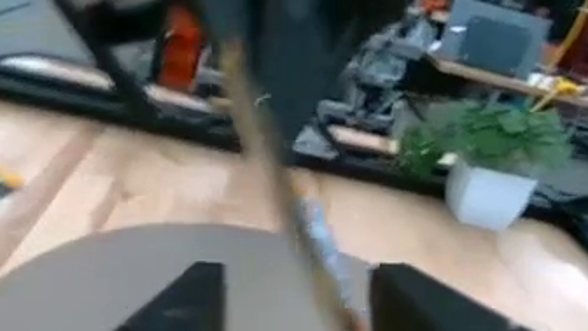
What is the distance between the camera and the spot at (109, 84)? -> ~66.6 centimetres
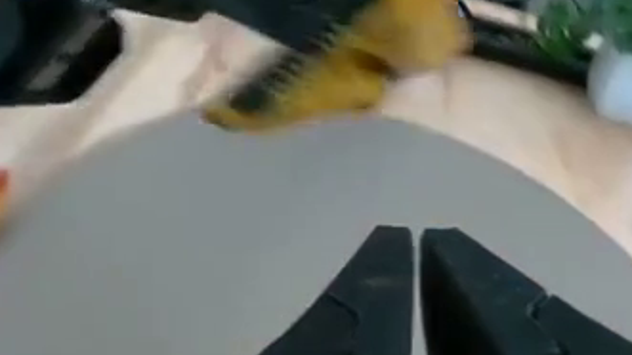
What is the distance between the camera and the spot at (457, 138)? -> ~47.0 centimetres
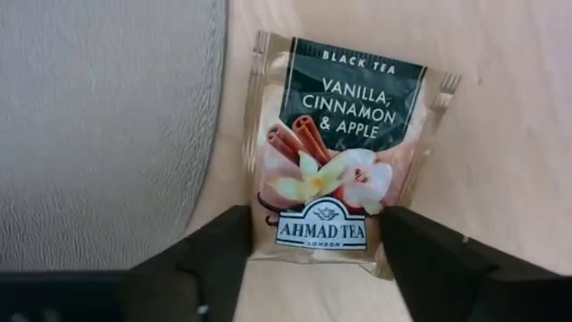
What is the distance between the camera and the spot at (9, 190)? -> ~9.1 centimetres
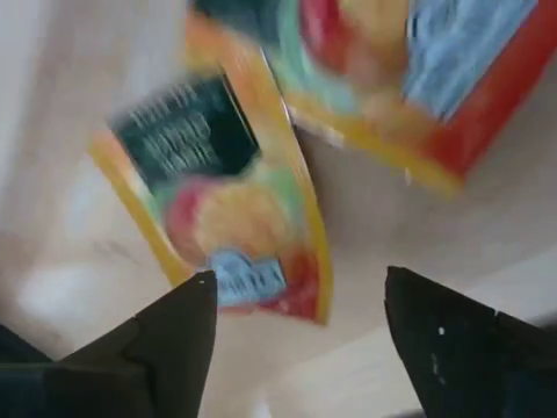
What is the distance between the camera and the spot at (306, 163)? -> ~11.1 centimetres
